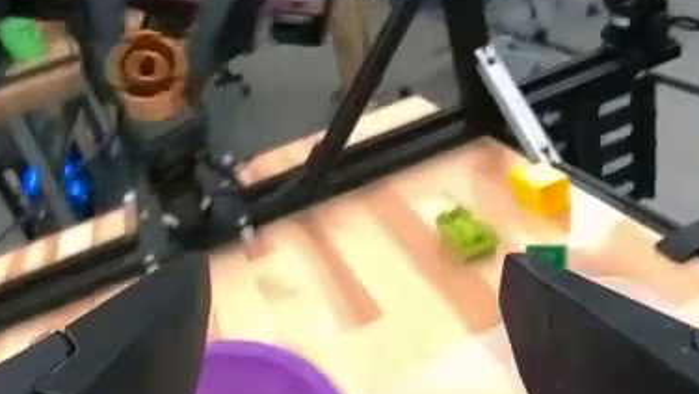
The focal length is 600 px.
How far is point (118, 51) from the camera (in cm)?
27.2
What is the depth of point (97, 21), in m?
0.296
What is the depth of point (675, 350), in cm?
6.8
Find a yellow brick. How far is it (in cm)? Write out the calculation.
Position in the image: (540, 184)
Edges: (512, 189), (569, 189)
Apparent span = 569 − 512 = 57 px
Physical span ≈ 5.2 cm
Distance = focal length × physical span / apparent span = 600 × 5.2 / 57 = 54.7 cm
